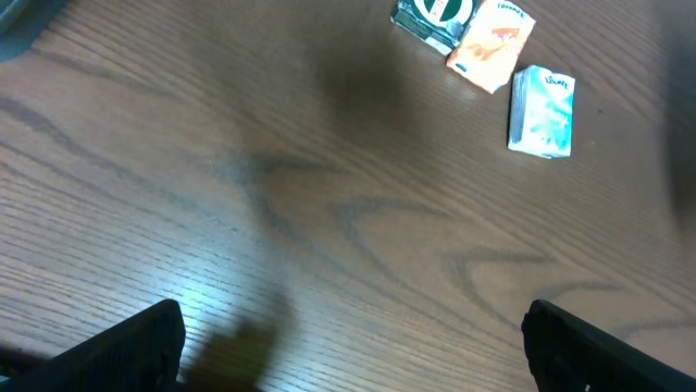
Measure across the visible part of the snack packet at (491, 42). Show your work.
Actual span ≈ 5.2 cm
Opposite edges: (467, 28), (517, 57)
Span in the image = √((517 − 467)² + (57 − 28)²) = 58 px
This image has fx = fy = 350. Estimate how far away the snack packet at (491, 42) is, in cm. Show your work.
Distance from the camera = focal length × actual span ÷ span in the image = 350 × 5.2 ÷ 58 = 31.4 cm
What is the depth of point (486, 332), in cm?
31.2
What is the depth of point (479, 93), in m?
0.325
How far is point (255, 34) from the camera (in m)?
0.276
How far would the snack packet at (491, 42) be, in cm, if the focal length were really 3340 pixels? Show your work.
Distance from the camera = focal length × actual span ÷ span in the image = 3340 × 5.2 ÷ 58 = 299.4 cm
